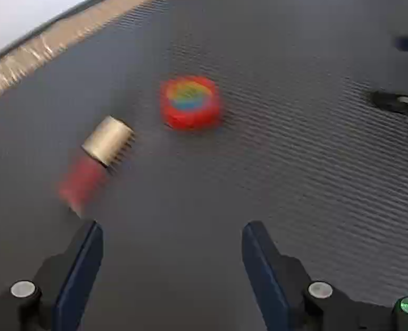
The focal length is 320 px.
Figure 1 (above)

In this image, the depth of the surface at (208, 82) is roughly 11 in.
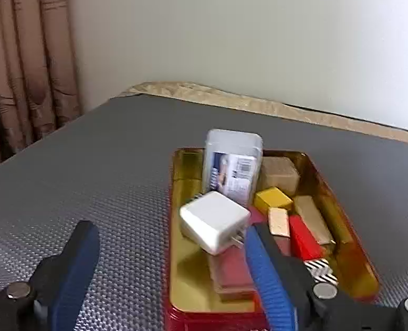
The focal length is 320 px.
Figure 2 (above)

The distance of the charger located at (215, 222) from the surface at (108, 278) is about 5 in.
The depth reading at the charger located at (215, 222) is 11 in.
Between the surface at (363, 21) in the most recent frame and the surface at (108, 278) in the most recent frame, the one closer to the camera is the surface at (108, 278) in the most recent frame.
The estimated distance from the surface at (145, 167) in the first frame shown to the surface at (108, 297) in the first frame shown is 4 in.
